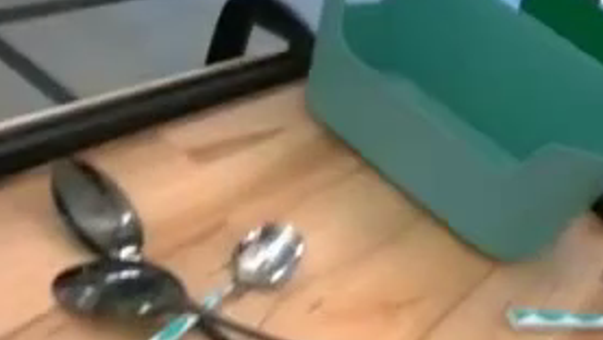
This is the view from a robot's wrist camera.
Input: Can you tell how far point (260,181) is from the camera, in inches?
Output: 20.3 in
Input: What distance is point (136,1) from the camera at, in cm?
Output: 253.8 cm
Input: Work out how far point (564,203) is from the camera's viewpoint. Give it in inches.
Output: 19.9 in
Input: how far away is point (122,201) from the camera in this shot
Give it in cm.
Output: 42.3 cm
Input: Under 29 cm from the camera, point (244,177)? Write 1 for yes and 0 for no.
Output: 0
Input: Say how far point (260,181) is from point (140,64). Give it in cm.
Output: 179.0 cm
